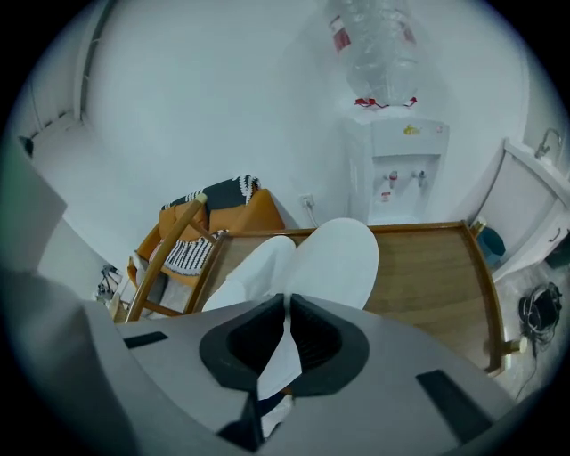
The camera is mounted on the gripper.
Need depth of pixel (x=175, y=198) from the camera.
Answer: 1250 millimeters.
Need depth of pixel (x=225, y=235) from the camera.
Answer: 403 millimeters.
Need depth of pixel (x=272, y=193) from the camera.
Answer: 918 millimeters.
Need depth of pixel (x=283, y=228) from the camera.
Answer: 1121 millimeters.
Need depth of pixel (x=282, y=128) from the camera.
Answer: 574 millimeters.
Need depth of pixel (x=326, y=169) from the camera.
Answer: 684 millimeters.
